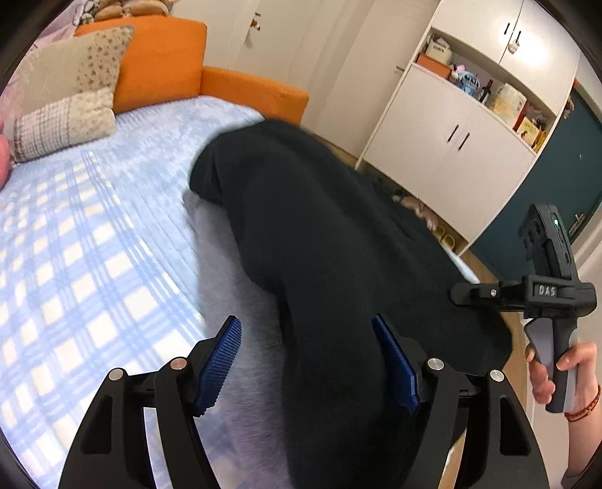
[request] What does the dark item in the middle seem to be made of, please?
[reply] Soft fabric
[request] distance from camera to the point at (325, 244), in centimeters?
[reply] 12.9
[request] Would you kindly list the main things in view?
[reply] Dark cloth, grey cloth, checked bedding, cushions, orange sofa, white cabinets, dark door, grippers, a hand
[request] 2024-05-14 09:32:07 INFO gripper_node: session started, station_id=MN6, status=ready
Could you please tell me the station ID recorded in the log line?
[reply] MN6
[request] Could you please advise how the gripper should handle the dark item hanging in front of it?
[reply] Pinch it gently and lift slowly
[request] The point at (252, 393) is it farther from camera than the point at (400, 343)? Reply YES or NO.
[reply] YES
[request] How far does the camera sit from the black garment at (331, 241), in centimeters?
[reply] 13.2
